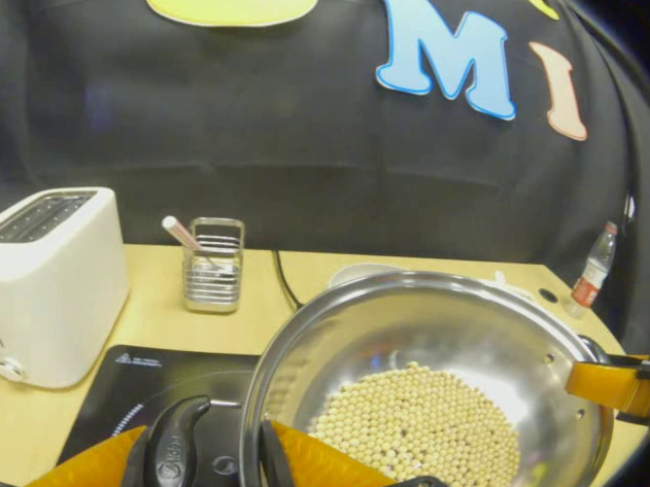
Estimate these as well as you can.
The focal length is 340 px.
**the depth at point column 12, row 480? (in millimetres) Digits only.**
106

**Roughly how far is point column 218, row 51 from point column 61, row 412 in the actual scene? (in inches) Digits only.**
24.5

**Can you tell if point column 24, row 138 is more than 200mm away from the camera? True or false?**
True

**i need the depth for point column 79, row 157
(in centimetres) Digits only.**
44.7

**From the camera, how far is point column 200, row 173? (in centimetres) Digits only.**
53.8

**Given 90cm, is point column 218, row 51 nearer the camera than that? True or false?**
True

